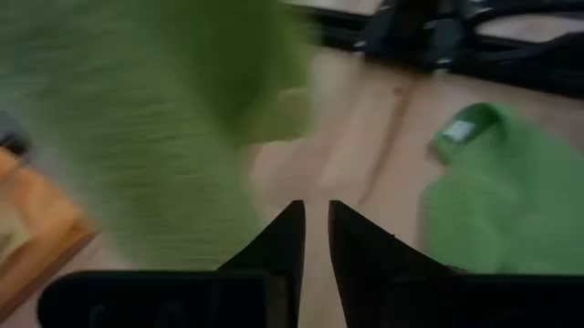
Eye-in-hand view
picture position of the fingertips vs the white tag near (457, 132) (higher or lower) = Lower.
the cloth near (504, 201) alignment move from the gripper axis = 16.4 cm to the right, then 5.4 cm down.
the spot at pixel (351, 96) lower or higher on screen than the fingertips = Higher.
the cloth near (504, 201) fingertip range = 21.2 cm.
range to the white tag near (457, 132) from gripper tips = 26.4 cm.
